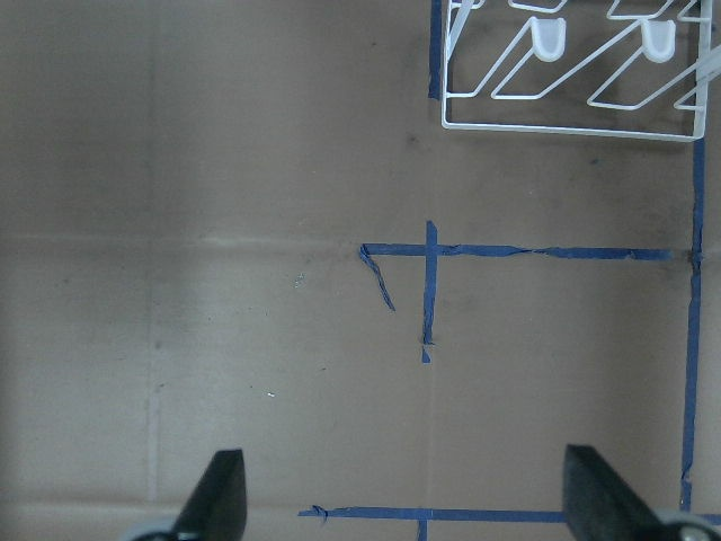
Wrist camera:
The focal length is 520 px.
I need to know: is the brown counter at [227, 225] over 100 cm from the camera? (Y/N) N
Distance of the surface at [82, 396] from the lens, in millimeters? 476 mm
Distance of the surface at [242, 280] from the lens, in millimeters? 473 mm
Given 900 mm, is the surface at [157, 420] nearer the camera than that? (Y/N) Y
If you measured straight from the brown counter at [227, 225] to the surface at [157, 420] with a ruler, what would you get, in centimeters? 18.9 cm
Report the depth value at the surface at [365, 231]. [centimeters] 47.1 cm
